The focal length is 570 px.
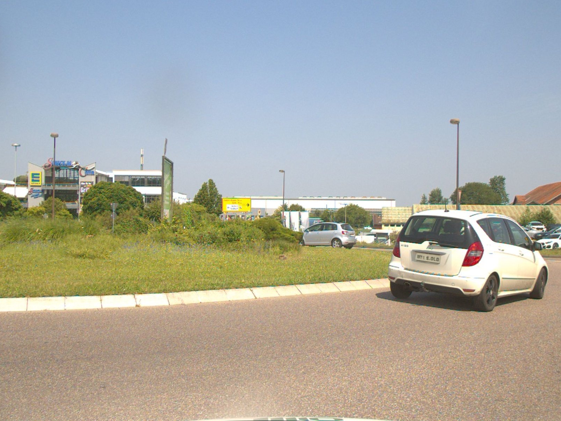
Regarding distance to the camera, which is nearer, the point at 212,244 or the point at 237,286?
the point at 237,286

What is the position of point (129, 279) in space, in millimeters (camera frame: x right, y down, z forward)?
(-2678, 1169, 9975)

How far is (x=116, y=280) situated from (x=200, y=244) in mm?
5422

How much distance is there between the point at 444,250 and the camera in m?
9.02

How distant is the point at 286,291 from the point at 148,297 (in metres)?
2.53

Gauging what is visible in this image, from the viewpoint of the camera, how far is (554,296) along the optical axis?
11476 mm

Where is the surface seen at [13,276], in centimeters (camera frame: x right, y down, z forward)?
(-475, 111, 998)

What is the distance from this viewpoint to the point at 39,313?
7681 mm

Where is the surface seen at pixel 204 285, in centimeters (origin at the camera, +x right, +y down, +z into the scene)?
(-128, 121, 952)

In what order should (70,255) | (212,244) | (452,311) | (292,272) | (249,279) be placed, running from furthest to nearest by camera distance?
(212,244) > (70,255) > (292,272) > (249,279) > (452,311)

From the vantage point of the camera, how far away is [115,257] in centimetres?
1326

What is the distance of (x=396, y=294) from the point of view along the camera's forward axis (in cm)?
1001

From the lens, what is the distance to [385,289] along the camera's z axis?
9.86 metres

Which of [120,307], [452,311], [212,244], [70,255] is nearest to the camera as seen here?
[120,307]

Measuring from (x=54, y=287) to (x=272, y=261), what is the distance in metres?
6.54

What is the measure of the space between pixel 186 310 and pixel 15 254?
7472mm

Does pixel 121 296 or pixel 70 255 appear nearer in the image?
pixel 121 296

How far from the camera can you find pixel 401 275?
937 cm

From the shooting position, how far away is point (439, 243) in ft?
29.7

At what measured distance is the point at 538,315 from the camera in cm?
892

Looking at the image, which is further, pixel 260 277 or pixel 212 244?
pixel 212 244

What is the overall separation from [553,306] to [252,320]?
5.69 metres

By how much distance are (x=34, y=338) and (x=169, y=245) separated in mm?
8094
